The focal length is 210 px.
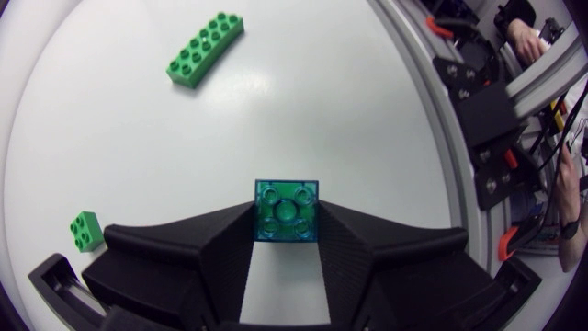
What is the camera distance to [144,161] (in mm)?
155

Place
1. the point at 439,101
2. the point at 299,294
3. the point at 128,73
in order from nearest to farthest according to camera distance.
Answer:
1. the point at 299,294
2. the point at 439,101
3. the point at 128,73

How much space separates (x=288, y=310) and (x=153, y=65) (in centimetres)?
27.1

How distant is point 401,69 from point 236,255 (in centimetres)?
23.9

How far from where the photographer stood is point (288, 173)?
0.520 ft

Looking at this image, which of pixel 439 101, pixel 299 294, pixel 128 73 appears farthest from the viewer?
pixel 128 73

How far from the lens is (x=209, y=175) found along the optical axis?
15.5 centimetres

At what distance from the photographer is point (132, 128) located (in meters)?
0.164

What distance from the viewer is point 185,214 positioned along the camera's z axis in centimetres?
14.4

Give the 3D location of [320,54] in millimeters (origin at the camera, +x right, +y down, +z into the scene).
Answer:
(37, -98, 198)

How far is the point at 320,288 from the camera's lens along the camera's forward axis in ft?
0.432

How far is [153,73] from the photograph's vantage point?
18.5 centimetres

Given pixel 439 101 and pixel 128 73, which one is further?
pixel 128 73

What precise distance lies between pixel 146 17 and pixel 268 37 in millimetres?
211

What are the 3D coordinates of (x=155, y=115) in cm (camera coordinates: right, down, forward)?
(-12.1, -3.2, 16.9)

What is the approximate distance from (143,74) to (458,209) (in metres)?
0.351

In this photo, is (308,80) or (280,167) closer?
(280,167)

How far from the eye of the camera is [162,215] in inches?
5.61

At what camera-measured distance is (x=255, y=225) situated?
0.098m

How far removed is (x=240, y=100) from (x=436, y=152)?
0.198 metres

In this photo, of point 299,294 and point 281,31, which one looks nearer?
point 299,294

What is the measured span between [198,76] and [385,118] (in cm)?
17.9

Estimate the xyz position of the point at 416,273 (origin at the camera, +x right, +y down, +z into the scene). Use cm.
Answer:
(2.9, 2.7, 3.3)
